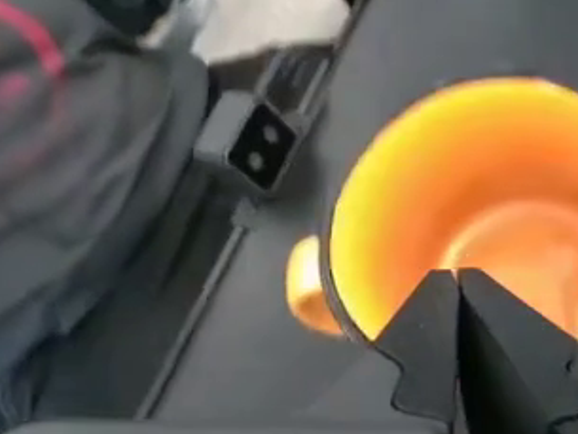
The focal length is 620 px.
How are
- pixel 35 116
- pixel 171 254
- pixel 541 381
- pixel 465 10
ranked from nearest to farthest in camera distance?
pixel 541 381, pixel 465 10, pixel 35 116, pixel 171 254

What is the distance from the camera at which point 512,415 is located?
0.225 ft

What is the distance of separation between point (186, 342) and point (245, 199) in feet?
0.28

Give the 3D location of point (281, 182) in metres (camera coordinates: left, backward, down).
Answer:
(0.003, -0.360, -0.020)

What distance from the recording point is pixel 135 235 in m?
0.68

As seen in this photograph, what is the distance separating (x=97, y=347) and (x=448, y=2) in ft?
1.66

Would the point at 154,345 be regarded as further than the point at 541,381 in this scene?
Yes

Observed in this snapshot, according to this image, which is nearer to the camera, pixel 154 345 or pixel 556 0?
pixel 556 0

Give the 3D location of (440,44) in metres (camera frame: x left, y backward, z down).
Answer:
(-0.088, -0.345, -0.100)

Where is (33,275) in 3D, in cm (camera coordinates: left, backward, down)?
(23.6, -62.9, 5.4)

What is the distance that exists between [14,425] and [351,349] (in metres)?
0.56

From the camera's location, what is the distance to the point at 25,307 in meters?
0.65

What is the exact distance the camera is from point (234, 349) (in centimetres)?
33.2

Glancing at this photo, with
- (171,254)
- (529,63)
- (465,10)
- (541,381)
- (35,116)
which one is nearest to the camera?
(541,381)

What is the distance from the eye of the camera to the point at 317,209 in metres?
0.34

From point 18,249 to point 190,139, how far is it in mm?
208

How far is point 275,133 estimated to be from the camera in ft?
1.14

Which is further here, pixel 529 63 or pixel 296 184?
pixel 296 184

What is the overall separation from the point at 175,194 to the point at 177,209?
0.81 inches

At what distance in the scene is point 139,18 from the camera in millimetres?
804

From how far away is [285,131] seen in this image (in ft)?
1.16

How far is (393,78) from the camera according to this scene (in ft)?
1.16
